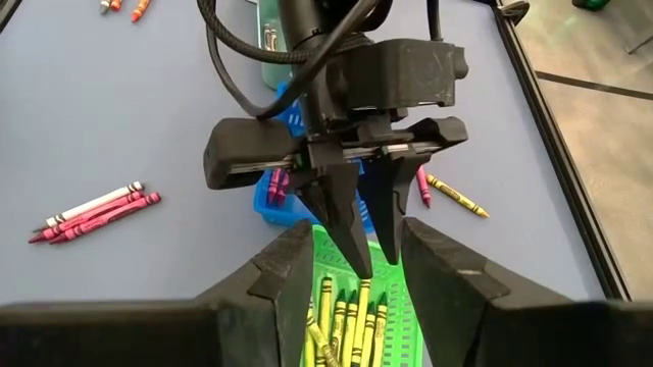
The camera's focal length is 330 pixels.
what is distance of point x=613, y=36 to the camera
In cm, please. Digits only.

273.5

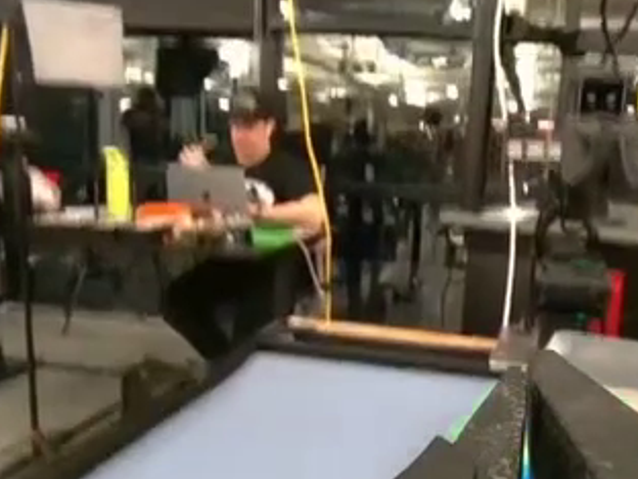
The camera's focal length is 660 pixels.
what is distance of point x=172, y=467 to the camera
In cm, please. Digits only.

54.6

